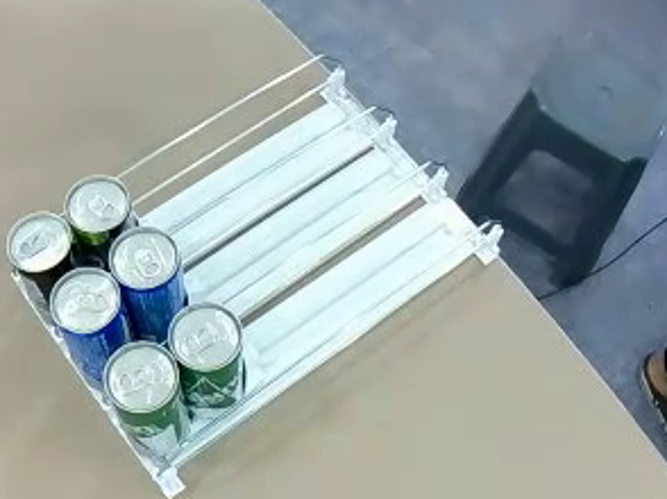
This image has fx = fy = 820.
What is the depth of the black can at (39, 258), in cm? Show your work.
Actual span ~ 5.0 cm
Edges: (19, 273), (72, 234)
Span in pixels = sqrt((72 - 19)**2 + (273 - 234)**2) = 66 px
Depth = focal length * actual span / span in pixels = 820 * 5.0 / 66 = 62.1 cm
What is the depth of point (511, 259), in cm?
173.9
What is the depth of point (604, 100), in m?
1.377
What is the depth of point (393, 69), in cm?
192.4
